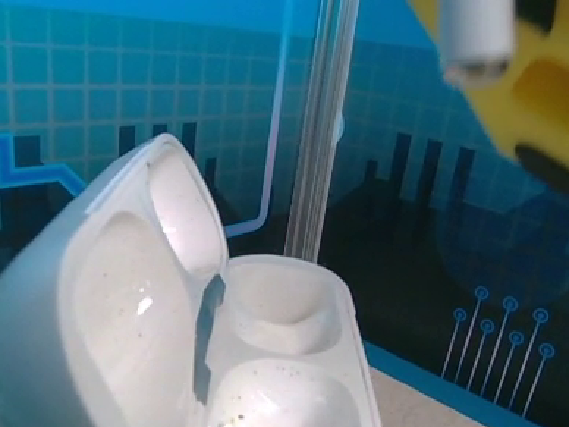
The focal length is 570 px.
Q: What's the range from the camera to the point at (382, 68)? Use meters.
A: Estimated at 0.767 meters.
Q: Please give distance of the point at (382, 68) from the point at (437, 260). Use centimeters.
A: Estimated: 26.2 centimeters.
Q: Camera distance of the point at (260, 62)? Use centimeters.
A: It's about 72.6 centimeters away.
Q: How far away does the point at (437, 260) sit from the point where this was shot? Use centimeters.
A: I'd say 75.8 centimeters.
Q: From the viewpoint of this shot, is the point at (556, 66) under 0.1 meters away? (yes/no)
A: Yes
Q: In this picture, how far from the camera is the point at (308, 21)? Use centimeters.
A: Its depth is about 77.3 centimeters.
